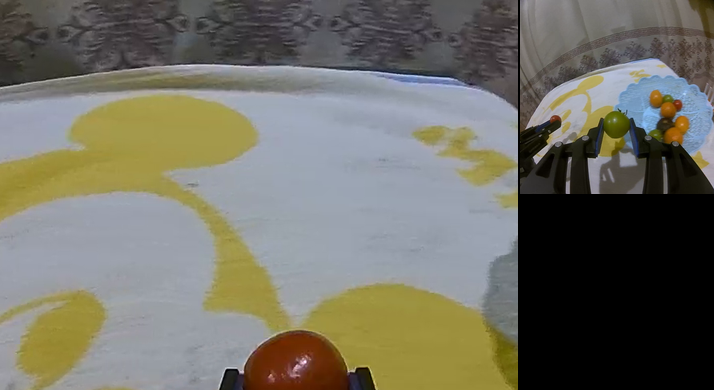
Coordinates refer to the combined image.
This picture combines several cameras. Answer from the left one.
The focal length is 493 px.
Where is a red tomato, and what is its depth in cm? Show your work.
Pixel: (294, 385)
Endpoints: (243, 386), (347, 386)
Size in pixels = 347 − 243 = 104 px
Actual size ≈ 2.5 cm
Depth = focal length × actual size / size in pixels = 493 × 2.5 / 104 = 11.9 cm
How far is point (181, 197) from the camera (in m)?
0.31
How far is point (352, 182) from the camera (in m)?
0.35
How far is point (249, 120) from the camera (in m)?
0.40
